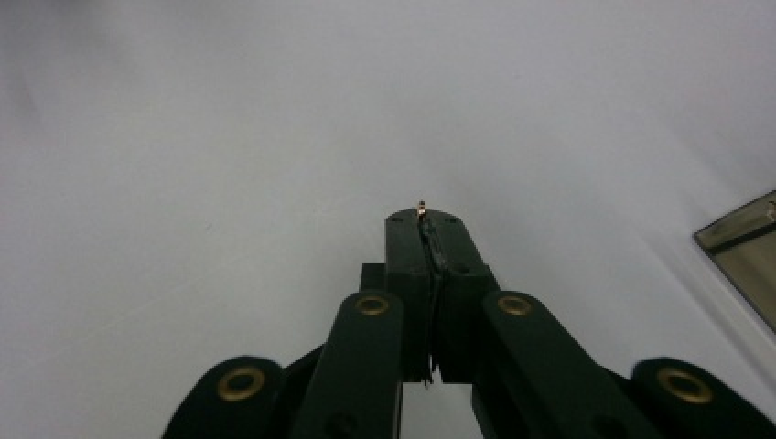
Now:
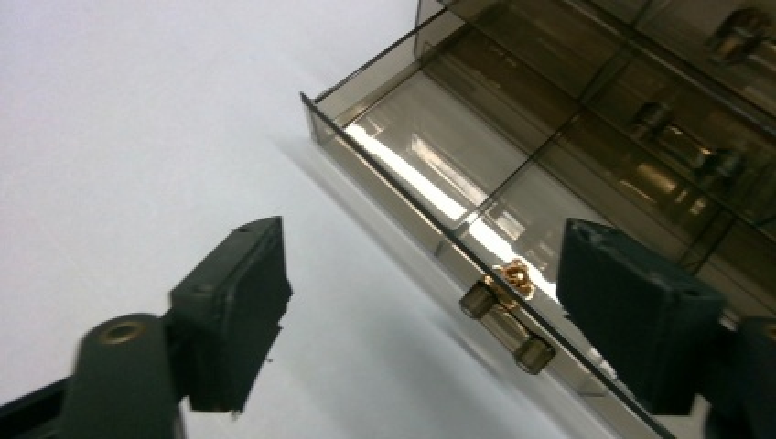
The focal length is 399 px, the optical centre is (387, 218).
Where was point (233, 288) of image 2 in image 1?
on the gripper
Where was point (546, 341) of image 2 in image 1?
out of view
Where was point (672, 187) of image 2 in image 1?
out of view
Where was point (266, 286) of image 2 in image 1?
on the gripper
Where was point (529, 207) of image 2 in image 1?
out of view
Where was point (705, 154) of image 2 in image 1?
out of view
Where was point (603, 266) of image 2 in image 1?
on the gripper
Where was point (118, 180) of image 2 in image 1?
hidden
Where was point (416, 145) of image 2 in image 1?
out of view
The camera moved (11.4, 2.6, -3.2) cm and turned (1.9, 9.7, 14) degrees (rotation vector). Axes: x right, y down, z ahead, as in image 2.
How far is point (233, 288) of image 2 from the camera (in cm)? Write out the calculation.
Match in image 1: it moves with the camera, so can't triangulate
Depth by eye ≈ 6.5 cm
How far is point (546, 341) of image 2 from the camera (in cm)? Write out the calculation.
Match in image 1: out of view, so can't triangulate
Depth by eye ≈ 13.3 cm
